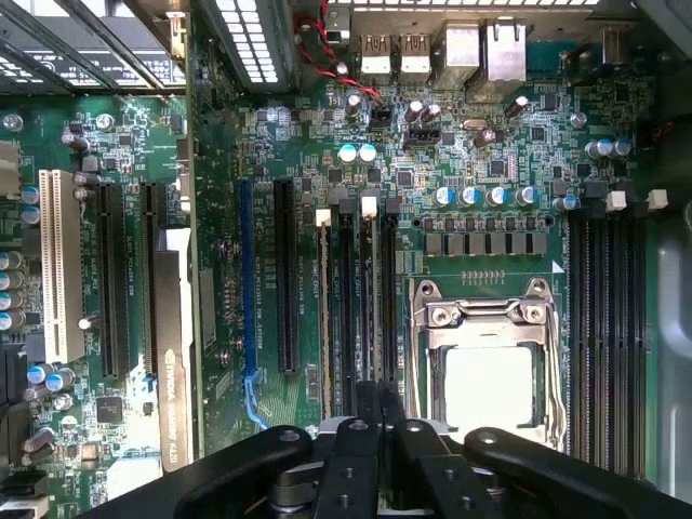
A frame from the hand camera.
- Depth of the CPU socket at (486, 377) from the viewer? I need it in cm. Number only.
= 20.3
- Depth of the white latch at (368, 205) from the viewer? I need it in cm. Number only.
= 18.8
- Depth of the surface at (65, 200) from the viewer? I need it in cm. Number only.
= 18.8
